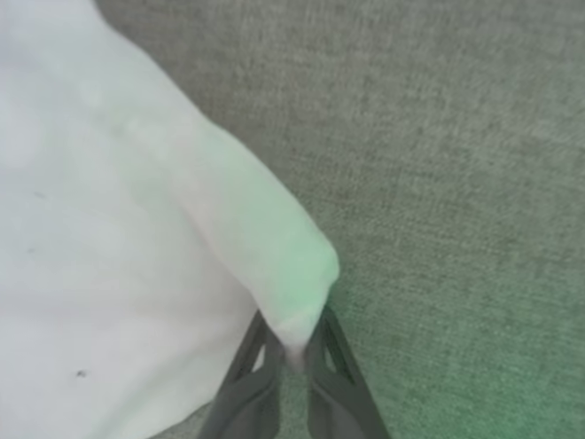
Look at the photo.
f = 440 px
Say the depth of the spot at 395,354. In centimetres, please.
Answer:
9.7 cm
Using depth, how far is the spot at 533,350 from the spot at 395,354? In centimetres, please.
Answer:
2.9 cm
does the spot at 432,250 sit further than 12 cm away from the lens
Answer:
no
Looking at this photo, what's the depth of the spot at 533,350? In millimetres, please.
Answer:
92 mm
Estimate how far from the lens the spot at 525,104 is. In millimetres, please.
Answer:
90 mm
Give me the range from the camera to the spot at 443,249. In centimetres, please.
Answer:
9.4 cm
